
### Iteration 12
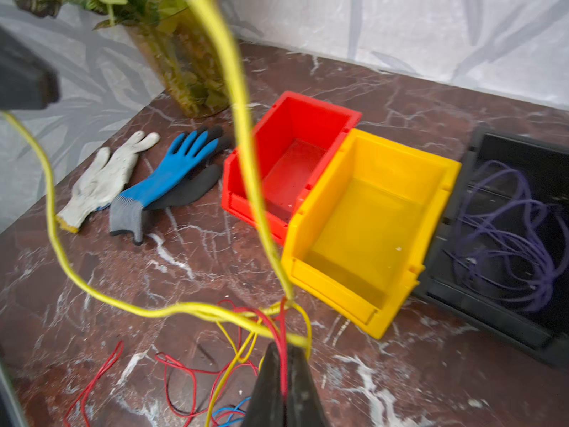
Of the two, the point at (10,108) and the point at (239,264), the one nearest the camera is the point at (10,108).
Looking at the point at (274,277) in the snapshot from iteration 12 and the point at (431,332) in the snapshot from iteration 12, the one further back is the point at (274,277) in the snapshot from iteration 12.

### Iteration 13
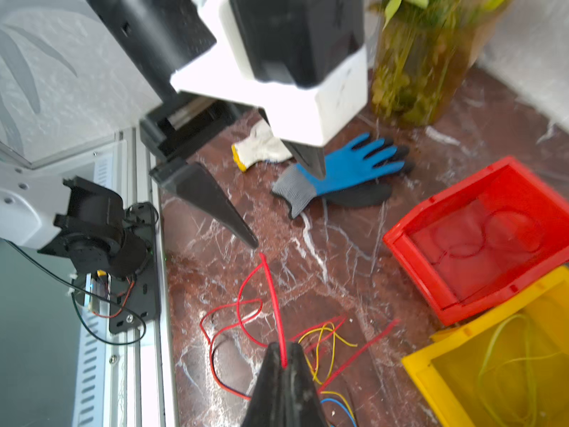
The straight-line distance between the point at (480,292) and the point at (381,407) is 18 cm.
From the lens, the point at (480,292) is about 31 cm away.
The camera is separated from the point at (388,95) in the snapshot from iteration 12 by 42 cm.
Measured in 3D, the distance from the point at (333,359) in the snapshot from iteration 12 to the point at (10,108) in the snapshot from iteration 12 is 29 cm.

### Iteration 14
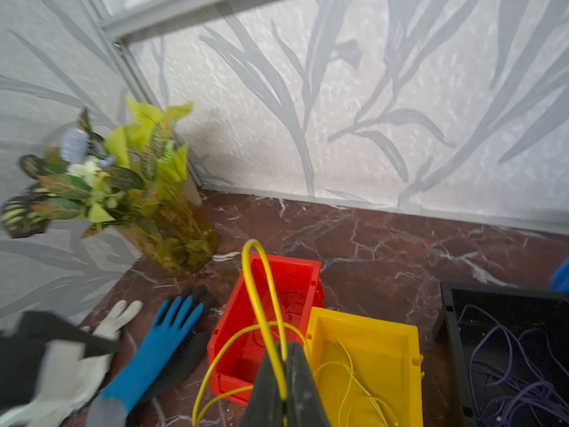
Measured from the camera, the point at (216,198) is 67 cm away.
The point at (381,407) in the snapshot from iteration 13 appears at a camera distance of 27 cm.

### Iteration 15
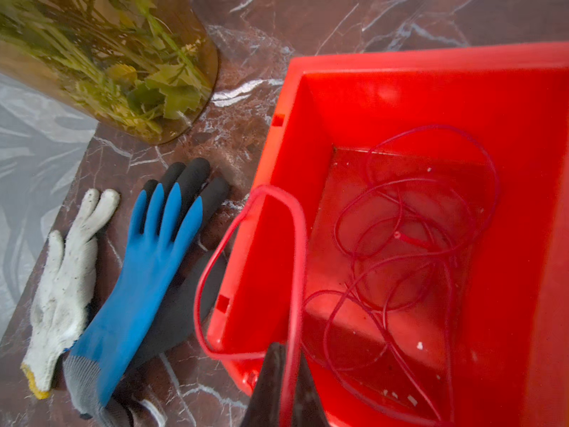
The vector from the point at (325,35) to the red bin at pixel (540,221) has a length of 21 cm.

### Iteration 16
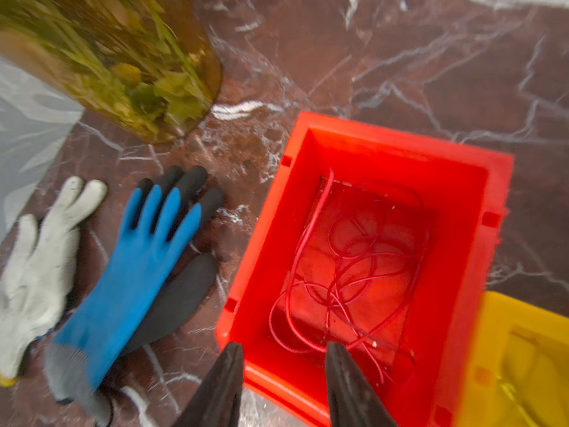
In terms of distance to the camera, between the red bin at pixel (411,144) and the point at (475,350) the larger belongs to the red bin at pixel (411,144).
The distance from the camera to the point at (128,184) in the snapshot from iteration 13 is 47 cm.
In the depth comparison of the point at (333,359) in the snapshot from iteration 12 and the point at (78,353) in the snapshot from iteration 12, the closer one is the point at (333,359) in the snapshot from iteration 12.
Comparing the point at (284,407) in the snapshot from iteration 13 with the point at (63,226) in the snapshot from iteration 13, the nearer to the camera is the point at (284,407) in the snapshot from iteration 13.
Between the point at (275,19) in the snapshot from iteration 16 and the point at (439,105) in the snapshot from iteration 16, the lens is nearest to the point at (439,105) in the snapshot from iteration 16.
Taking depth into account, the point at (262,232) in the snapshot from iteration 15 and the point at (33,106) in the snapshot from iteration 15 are 44 cm apart.
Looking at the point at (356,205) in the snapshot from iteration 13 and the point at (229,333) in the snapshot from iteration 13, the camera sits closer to the point at (229,333) in the snapshot from iteration 13.
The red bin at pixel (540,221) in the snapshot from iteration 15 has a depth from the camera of 8 cm.
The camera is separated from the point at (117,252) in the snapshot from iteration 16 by 24 cm.
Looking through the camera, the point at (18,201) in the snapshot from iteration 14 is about 36 cm away.
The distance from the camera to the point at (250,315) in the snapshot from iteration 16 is 16 cm.
